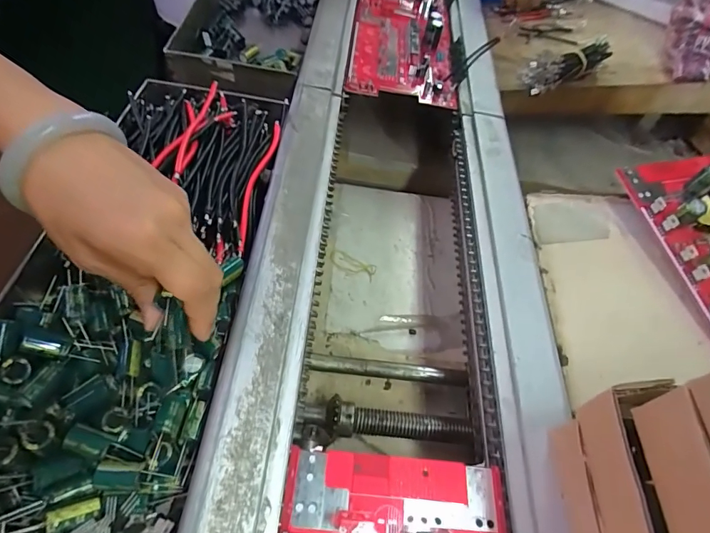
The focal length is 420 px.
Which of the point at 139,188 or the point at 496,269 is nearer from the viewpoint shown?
the point at 139,188

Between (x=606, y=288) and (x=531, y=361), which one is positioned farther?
(x=606, y=288)

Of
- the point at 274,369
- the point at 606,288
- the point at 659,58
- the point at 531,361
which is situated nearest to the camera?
the point at 274,369

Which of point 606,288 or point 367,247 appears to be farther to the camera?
point 367,247

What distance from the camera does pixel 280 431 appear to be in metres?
0.253

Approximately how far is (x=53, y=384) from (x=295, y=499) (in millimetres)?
168

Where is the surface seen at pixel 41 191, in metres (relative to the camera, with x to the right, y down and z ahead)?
(-0.170, -0.041, 0.227)

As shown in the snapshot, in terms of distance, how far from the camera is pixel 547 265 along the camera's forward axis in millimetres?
359

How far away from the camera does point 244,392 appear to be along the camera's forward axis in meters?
0.257

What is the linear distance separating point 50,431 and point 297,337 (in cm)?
15.3

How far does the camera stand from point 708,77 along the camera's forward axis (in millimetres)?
535

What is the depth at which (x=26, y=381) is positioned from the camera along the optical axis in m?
0.255

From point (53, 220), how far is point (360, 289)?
28.0 cm

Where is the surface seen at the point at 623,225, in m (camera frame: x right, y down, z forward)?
(0.248, -0.038, 0.386)

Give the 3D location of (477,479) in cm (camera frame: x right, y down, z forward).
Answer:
(7.6, 13.1, 25.8)

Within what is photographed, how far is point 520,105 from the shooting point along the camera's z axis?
0.557 m

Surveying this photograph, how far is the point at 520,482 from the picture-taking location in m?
0.259

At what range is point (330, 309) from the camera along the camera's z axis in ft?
1.411

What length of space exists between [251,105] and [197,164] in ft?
0.391

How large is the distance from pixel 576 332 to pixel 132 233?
0.314m

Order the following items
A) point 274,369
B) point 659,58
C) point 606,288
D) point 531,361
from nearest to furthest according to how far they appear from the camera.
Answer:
point 274,369 < point 531,361 < point 606,288 < point 659,58

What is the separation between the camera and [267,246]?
322 mm

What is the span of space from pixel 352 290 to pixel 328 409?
0.143 metres
